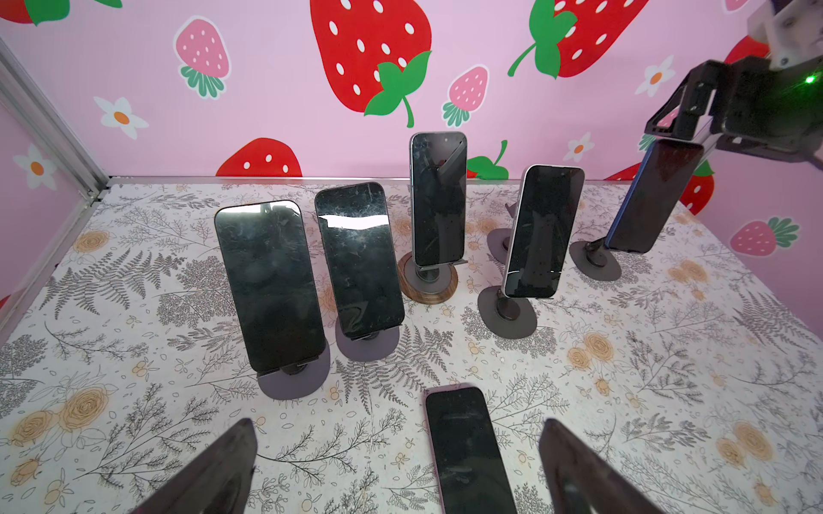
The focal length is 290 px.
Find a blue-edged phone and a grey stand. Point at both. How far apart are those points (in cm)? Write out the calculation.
Blue-edged phone: pixel (673, 157), depth: about 37.8 cm
Grey stand: pixel (510, 318), depth: about 40.5 cm
Offset in the image plane: about 28.7 cm
Depth offset = 40.5 - 37.8 = 2.7 cm
Straight-line distance = sqrt(offset in the image plane^2 + depth offset^2) = sqrt(28.7^2 + 2.7^2) = 28.8 cm
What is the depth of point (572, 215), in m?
0.331
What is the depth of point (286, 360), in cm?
28.3
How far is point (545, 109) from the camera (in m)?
0.537
